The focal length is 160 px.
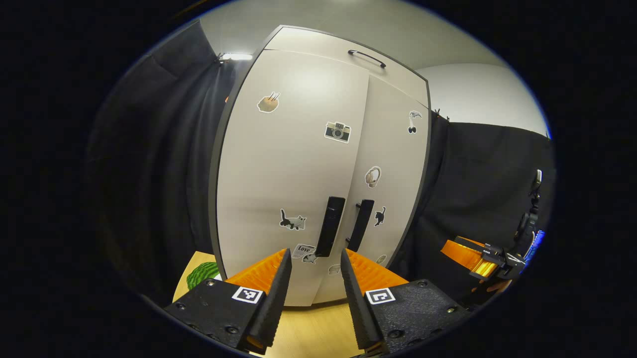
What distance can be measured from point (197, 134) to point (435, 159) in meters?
1.26

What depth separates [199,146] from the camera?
1.892ft

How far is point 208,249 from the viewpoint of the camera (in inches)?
23.75

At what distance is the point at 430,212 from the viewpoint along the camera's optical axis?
2.120 feet

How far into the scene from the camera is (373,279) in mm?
87

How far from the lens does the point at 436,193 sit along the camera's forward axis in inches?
25.69

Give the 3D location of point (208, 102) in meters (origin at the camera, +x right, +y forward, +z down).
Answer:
(-0.555, 0.565, -0.450)

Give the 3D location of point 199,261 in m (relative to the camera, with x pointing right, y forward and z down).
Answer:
(-0.513, 0.459, 0.394)

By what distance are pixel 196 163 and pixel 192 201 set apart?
20.6cm

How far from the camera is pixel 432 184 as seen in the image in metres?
0.72

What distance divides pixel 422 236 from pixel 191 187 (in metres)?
1.16

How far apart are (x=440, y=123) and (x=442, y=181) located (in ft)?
1.44

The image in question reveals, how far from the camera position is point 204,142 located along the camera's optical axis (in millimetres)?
587

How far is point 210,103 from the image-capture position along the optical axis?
0.57 m

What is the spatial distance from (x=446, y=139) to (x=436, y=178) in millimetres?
266

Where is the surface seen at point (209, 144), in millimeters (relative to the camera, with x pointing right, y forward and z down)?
(-511, 601, -196)

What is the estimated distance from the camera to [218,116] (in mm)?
604

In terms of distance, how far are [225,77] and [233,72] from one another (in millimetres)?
61
